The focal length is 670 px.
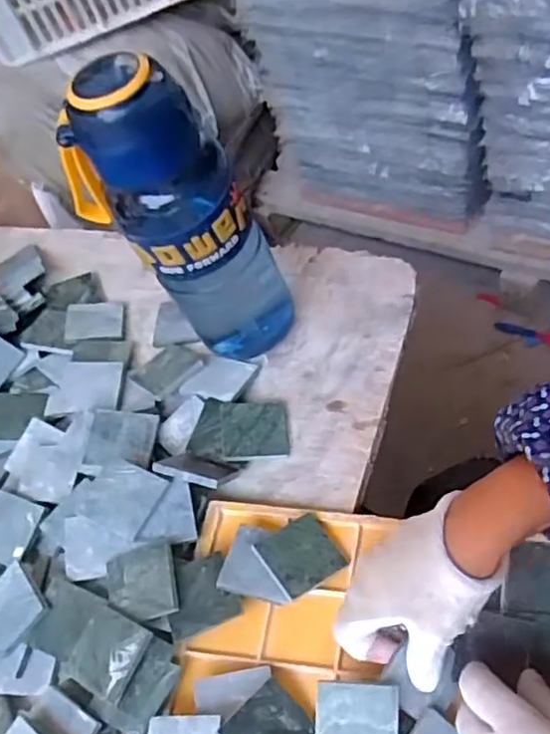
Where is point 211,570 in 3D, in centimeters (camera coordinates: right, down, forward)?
(-4.3, 14.1, 46.1)

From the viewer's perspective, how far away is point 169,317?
65.2 centimetres

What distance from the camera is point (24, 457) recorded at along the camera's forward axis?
0.581m

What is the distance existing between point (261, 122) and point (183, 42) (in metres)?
0.201

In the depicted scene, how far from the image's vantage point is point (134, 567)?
469 millimetres

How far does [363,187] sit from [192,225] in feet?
2.589

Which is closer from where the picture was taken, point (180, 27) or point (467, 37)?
point (467, 37)

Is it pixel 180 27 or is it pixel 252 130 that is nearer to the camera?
pixel 180 27

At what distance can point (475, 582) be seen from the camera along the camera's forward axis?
33.7 centimetres

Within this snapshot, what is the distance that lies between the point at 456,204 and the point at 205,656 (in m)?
0.884

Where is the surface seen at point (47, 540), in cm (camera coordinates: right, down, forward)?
(-16.8, 13.3, 52.3)

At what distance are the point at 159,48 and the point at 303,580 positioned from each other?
988 millimetres

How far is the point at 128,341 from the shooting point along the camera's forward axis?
64.9 cm

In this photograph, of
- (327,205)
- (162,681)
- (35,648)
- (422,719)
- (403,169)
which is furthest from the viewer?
(327,205)

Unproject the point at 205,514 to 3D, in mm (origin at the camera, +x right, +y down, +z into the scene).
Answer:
(-50, 111, 504)

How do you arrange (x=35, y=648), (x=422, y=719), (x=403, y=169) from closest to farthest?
(x=422, y=719)
(x=35, y=648)
(x=403, y=169)

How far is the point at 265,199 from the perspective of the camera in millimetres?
1364

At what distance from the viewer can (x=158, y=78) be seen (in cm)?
43.6

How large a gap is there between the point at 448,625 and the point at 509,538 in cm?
6.1

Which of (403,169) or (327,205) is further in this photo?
(327,205)

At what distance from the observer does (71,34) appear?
3.784 ft

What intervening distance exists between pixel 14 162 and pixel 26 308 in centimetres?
41.9

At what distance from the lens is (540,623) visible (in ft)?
1.310
